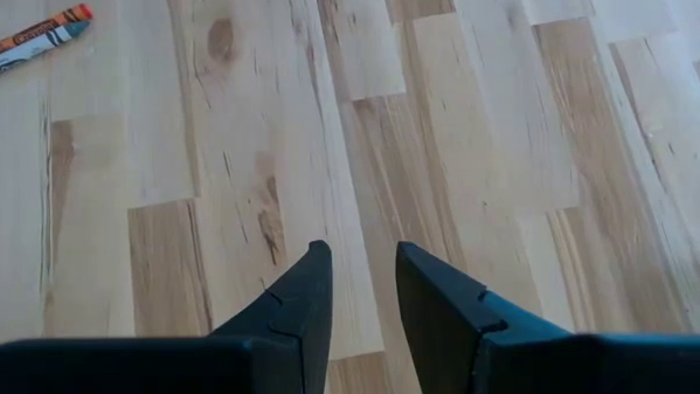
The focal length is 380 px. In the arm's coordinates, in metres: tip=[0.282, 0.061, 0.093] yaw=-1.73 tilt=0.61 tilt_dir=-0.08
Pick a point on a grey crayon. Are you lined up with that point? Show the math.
Grey crayon: pixel (20, 47)
Going straight down, the gripper lands at: (362, 272)
Error right in the picture ≈ -0.215 m
Error up in the picture ≈ 0.138 m
Picture right, in the arm's axes = (cos(yaw), sin(yaw)) = (cos(-1.73), sin(-1.73)) = (-0.159, -0.987)
Picture up, in the arm's axes = (-sin(yaw), cos(yaw)) = (0.987, -0.159)
Move = error right * picture right + error up * picture up = -0.215 * (-0.159, -0.987) + 0.138 * (0.987, -0.159) = (0.170, 0.190) m
Goal = tip + move = (0.282, 0.061) + (0.170, 0.190) = (0.452, 0.251) m
Distance to move = sqrt(0.170^2 + 0.190^2) = 0.255 m
Lined up (within 0.02 m)? 0.255 >= 0.02, so no
